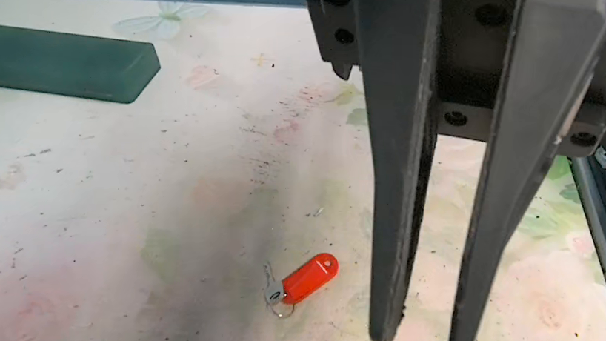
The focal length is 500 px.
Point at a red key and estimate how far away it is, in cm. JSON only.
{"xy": [318, 270], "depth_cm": 36.3}
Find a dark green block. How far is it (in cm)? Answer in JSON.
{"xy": [12, 57], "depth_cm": 50.5}
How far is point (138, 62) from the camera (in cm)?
50.3
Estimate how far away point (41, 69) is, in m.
0.50
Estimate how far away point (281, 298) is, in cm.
35.3
